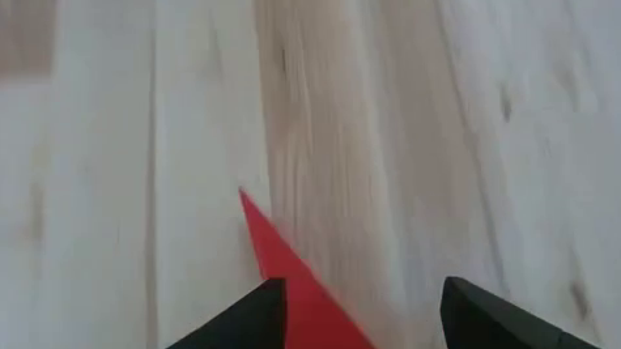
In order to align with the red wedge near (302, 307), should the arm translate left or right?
Left
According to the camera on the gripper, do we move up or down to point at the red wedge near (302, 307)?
Down
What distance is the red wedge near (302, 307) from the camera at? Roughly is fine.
142 millimetres
